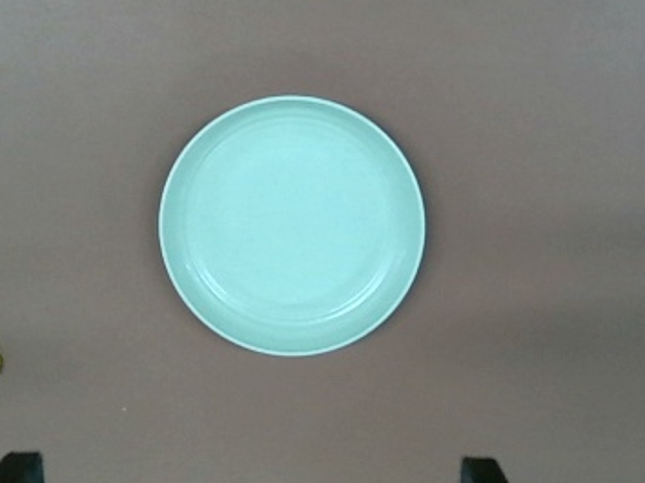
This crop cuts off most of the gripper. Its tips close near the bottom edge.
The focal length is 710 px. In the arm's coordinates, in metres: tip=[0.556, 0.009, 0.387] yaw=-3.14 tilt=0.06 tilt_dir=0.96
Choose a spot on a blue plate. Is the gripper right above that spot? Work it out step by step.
Blue plate: at (290, 212)
Spot straight below the gripper: (303, 212)
Offset right in the image ≈ -0.009 m
Offset up in the image ≈ 0.000 m
Image right, in the arm's axes = (cos(yaw), sin(yaw)) = (cos(-3.14), sin(-3.14)) = (-1.000, -0.002)
Image up, in the arm's axes = (-sin(yaw), cos(yaw)) = (0.002, -1.000)
Move = offset right × image right + offset up × image up = -0.009 × (-1.000, -0.002) + 0.000 × (0.002, -1.000) = (0.009, 0.000) m
New position = tip + move = (0.556, 0.009) + (0.009, 0.000) = (0.565, 0.009) m
Length of the move = √(0.009² + 0.000²) = 0.009 m
Lined up (within 0.02 m)? 0.009 < 0.02, so yes
